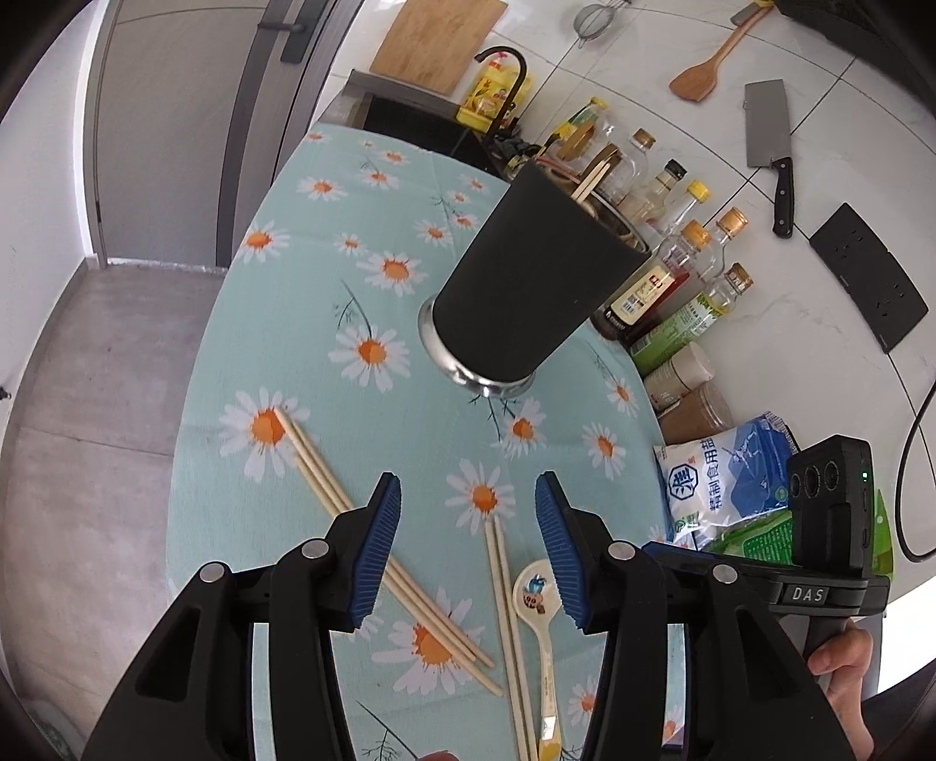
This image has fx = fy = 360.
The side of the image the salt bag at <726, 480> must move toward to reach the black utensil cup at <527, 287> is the left.
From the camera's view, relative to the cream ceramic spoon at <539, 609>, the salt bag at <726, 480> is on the right.
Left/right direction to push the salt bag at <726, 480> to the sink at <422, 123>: left.
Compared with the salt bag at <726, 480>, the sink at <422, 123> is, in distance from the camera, farther.
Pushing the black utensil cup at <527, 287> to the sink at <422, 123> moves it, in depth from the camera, farther
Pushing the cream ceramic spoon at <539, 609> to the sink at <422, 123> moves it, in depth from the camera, farther
